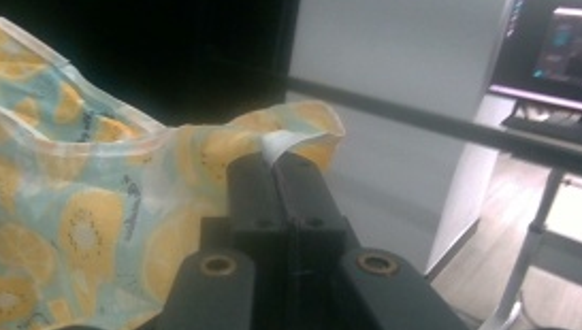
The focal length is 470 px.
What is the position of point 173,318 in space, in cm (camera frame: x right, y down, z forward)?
(-1.5, 2.0, 5.9)

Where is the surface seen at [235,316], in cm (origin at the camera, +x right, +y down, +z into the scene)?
(-0.7, 2.0, 6.0)

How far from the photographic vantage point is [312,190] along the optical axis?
0.305 feet

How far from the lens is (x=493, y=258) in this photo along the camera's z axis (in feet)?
7.133

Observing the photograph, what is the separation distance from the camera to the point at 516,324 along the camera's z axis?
5.706ft

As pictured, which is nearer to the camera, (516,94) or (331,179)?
(516,94)

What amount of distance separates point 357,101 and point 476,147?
0.732 meters

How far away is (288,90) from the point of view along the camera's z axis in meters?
1.487

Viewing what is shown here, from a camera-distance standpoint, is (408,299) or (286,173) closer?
(408,299)

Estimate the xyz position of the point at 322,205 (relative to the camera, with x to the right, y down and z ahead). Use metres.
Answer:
(0.006, 0.008, 0.088)

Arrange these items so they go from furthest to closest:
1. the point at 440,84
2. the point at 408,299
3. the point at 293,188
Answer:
the point at 440,84
the point at 293,188
the point at 408,299

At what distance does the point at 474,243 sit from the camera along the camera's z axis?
228.4 centimetres

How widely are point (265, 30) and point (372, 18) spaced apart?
1.170 feet

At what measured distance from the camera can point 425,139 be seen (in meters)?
1.720

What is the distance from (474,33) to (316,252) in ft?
4.999

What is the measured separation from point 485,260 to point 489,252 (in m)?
0.095

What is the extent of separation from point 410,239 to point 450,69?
2.190ft

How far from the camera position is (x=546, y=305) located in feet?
6.216

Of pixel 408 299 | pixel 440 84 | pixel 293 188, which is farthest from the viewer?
pixel 440 84

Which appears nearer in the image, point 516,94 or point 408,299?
point 408,299

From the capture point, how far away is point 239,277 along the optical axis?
68 millimetres

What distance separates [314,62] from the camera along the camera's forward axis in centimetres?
169.3

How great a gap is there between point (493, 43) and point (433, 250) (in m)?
0.774
